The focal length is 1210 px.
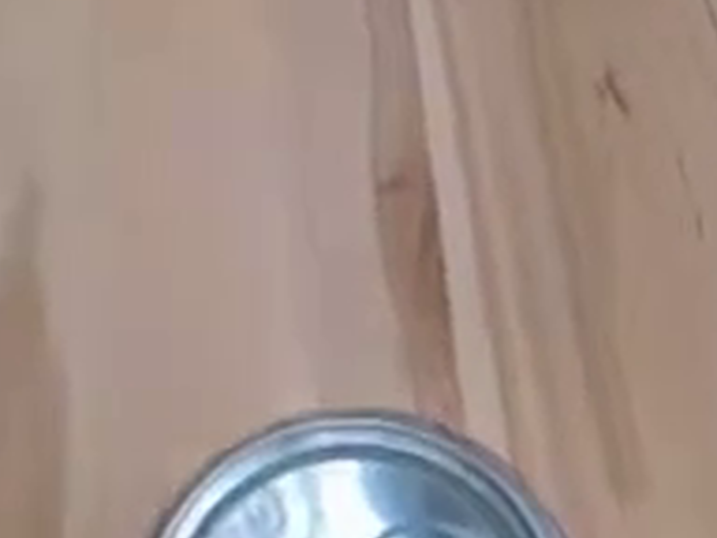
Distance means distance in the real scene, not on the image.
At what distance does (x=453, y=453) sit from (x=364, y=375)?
0.128 meters

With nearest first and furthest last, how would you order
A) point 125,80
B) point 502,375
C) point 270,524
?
point 270,524, point 502,375, point 125,80

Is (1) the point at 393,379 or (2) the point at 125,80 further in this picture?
(2) the point at 125,80

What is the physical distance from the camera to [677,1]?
0.332m

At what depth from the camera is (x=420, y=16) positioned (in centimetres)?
33.2

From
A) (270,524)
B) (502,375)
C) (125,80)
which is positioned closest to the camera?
(270,524)

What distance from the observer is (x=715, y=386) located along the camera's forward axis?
0.292m

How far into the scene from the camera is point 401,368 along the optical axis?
0.296 metres

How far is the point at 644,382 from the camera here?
293 mm

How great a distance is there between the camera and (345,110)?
0.322 metres

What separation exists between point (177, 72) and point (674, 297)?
0.143m

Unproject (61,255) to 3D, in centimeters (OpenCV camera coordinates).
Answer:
(-7.6, -0.4, 30.9)

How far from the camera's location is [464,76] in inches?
12.79

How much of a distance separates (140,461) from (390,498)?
0.137m

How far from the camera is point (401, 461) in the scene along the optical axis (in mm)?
166

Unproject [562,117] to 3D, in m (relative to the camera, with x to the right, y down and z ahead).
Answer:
(0.053, -0.040, 0.319)

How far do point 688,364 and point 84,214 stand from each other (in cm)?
15.5

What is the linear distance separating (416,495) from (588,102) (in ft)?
0.594

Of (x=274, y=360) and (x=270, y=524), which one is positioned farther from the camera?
(x=274, y=360)

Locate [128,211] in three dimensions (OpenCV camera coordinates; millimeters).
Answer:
(-60, -15, 313)

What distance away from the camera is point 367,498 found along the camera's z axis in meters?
0.164

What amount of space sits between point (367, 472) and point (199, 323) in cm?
14.2
